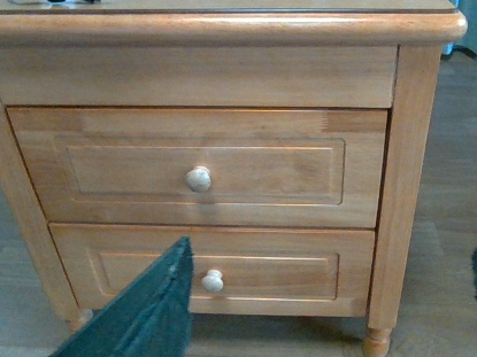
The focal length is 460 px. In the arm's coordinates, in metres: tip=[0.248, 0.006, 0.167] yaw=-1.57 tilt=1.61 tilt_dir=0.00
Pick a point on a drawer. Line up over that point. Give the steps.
Drawer: at (198, 165)
Going straight down, the gripper lands: below the image
Error right in the image ≈ -0.105 m
Error up in the image ≈ 0.327 m
Image right, in the arm's axes = (cos(yaw), sin(yaw)) = (cos(-1.57), sin(-1.57)) = (0.001, -1.000)
Image up, in the arm's axes = (-sin(yaw), cos(yaw)) = (1.000, 0.001)
Move = error right * image right + error up * image up = -0.105 * (0.001, -1.000) + 0.327 * (1.000, 0.001) = (0.327, 0.105) m
New position = tip + move = (0.248, 0.006) + (0.327, 0.105) = (0.575, 0.111) m
Length of the move = sqrt(0.327^2 + 0.105^2) = 0.343 m
Lined up to begin with (within 0.02 m)? 0.343 >= 0.02, so no
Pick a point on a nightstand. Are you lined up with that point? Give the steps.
Nightstand: at (414, 153)
Going straight down, the gripper lands: below the image
Error right in the image ≈ 0.111 m
Error up in the image ≈ 0.316 m
Image right, in the arm's axes = (cos(yaw), sin(yaw)) = (cos(-1.57), sin(-1.57)) = (0.001, -1.000)
Image up, in the arm's axes = (-sin(yaw), cos(yaw)) = (1.000, 0.001)
Move = error right * image right + error up * image up = 0.111 * (0.001, -1.000) + 0.316 * (1.000, 0.001) = (0.316, -0.111) m
New position = tip + move = (0.248, 0.006) + (0.316, -0.111) = (0.564, -0.105) m
Length of the move = sqrt(0.316^2 + (-0.111)^2) = 0.335 m
Lined up (within 0.02 m)? 0.335 >= 0.02, so no
